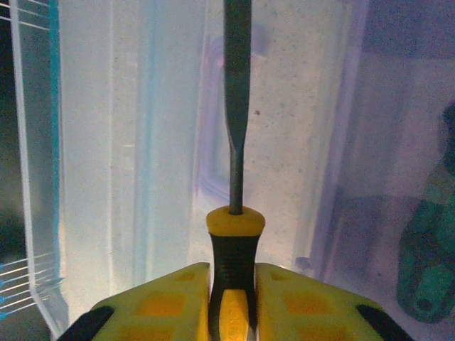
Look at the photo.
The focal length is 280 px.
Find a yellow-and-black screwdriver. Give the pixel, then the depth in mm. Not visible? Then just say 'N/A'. (234, 221), 80 mm
